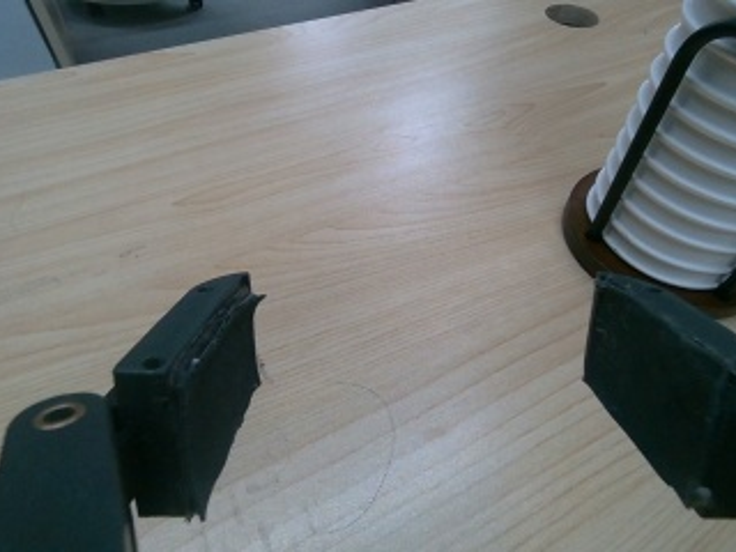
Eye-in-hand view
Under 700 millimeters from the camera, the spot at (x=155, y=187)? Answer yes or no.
Yes

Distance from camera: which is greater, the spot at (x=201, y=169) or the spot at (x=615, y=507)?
The spot at (x=201, y=169)

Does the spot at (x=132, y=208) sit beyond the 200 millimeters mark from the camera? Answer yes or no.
Yes

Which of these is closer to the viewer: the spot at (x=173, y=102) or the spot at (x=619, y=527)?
The spot at (x=619, y=527)

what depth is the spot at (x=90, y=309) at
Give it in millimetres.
About 235 millimeters

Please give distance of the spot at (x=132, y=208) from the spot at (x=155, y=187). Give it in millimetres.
About 20 millimeters

